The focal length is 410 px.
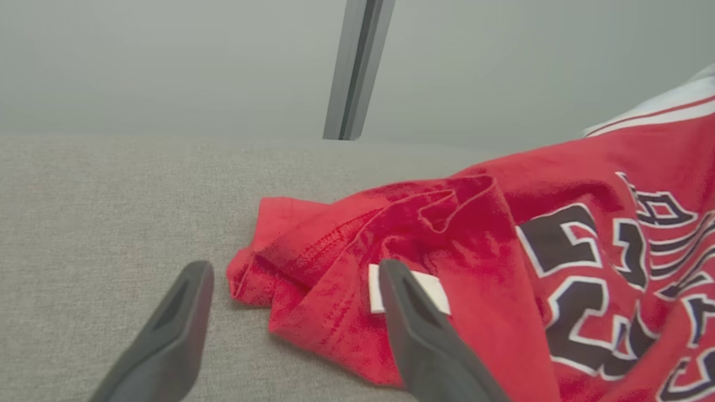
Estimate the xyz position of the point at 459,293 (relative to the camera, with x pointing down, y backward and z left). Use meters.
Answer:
(0.039, -0.177, -0.043)

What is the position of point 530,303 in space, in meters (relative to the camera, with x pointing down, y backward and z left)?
(0.041, -0.168, -0.068)

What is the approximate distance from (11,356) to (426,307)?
0.157 meters

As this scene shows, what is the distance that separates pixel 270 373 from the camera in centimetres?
15.4

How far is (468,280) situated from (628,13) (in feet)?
2.444

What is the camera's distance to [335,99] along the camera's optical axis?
642 millimetres

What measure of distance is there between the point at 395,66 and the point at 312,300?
560mm

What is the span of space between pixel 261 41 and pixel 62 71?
0.253 metres

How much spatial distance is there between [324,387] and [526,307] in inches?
3.36

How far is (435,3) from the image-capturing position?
0.629 metres

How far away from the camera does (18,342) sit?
14.0 cm

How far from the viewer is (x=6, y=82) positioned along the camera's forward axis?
0.461 metres

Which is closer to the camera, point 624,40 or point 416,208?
point 416,208

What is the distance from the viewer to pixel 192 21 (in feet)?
1.679

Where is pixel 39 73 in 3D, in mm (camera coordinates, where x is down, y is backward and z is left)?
(-160, -471, 389)

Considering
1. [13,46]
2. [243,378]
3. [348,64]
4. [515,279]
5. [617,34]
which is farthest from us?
[617,34]

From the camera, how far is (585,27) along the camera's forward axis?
718 mm

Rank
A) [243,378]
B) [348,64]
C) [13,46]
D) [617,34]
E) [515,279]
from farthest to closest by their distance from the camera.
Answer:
[617,34], [348,64], [13,46], [515,279], [243,378]

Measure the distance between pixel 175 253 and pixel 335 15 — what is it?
0.469m

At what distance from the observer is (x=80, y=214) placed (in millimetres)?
214

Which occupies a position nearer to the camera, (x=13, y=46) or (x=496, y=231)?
(x=496, y=231)

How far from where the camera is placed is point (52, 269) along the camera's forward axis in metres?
0.175

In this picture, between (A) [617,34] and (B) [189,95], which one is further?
(A) [617,34]
